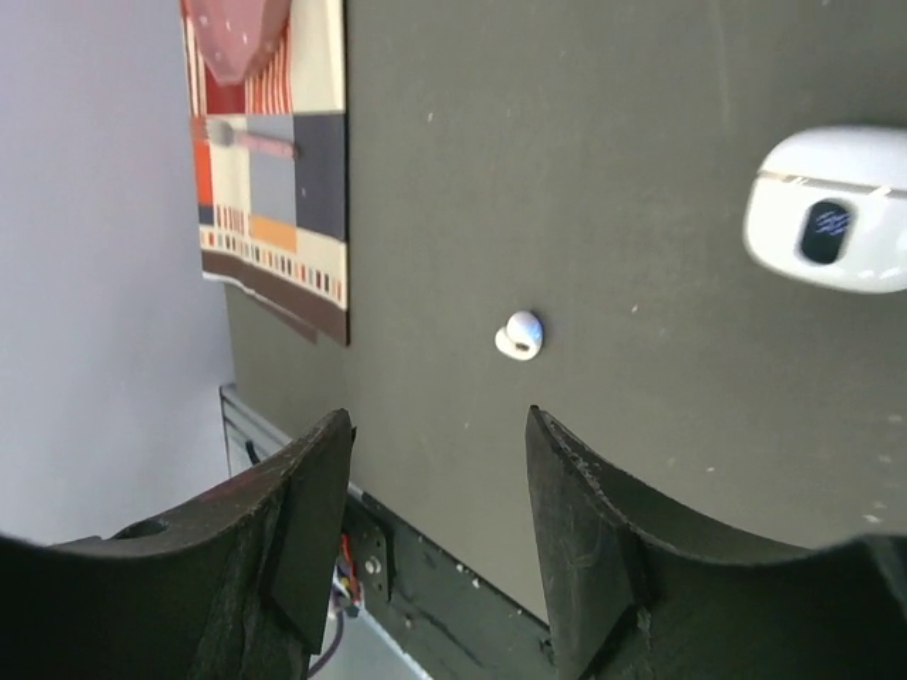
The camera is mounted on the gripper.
**How far away is the earbud at 517,340 from the hand's fingertips in cm?**
14.0 cm

**Tell me the gap between the fingertips and the charging case at 826,213. I need it in cm.**
12.6 cm

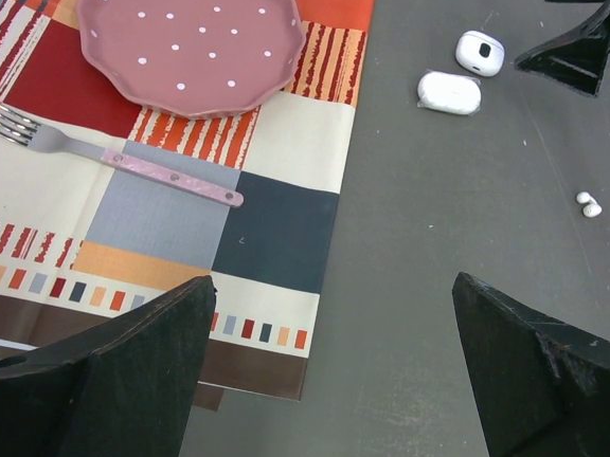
**How far away is the charging case at 480,54 from the hand's fingertips in cm?**
39.6 cm

**Tell me the gap between the fingertips and the white earbud at 593,209. I need it in cm.**
39.0 cm

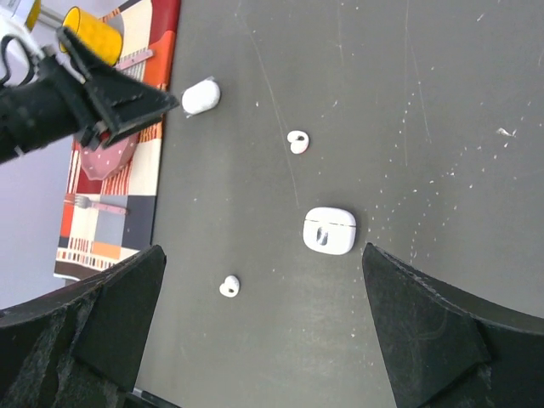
**How far away is the white oval plastic charging case at 329,229 from the hand's fingertips in cm?**
18.2 cm

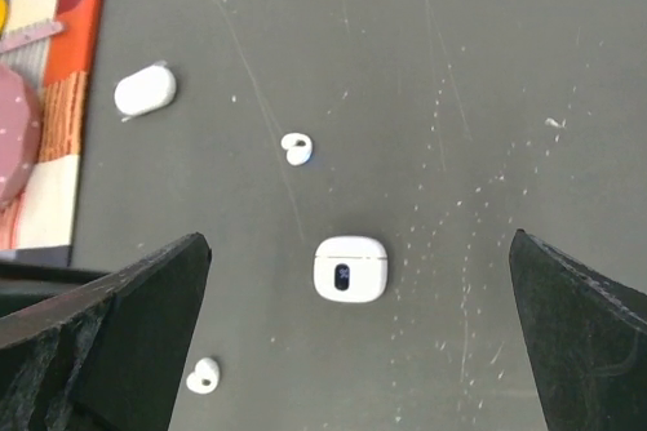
**How far away is the white charging case at 350,262 from the hand's fingertips in cm?**
19.9 cm

